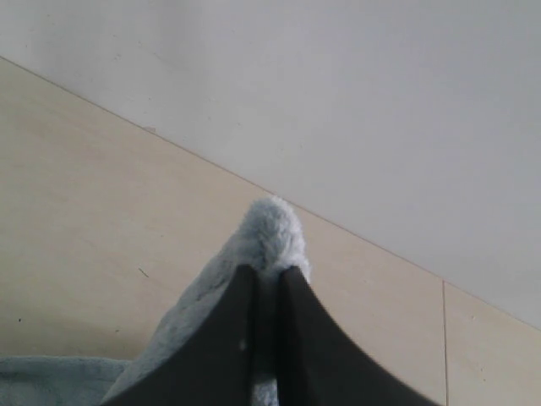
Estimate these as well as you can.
the pale wall seen at (380, 101) distance from lens: 55.9 cm.
the pale wall seen at (380, 101) to the tabletop seen at (77, 212) dist: 43.9 cm.
the tabletop seen at (77, 212) camera depth: 57.7 cm.
range to pixel (447, 219): 66.2 cm.
spatial distance pixel (467, 314) to pixel (193, 246): 48.5 cm.
distance from camera to pixel (188, 159): 71.4 cm.
